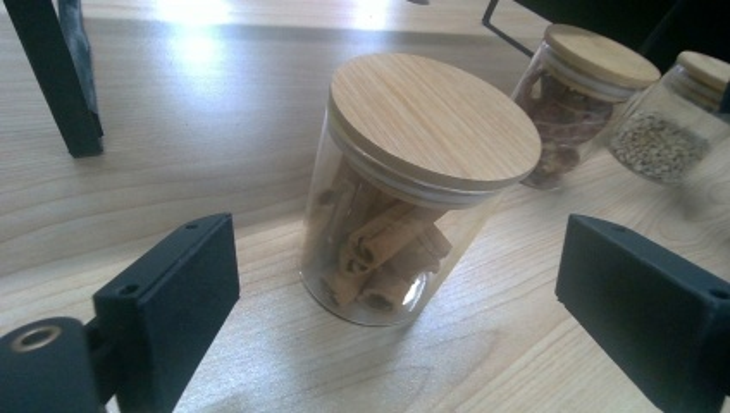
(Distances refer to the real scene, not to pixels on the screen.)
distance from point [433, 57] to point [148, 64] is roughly 24.4 cm
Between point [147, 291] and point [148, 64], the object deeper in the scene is point [148, 64].
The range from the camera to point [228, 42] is 27.9 cm.
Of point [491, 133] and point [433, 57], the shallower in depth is point [491, 133].
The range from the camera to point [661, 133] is 27.8 cm.
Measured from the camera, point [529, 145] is 10.7 cm away.
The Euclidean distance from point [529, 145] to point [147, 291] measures 10.0 cm.
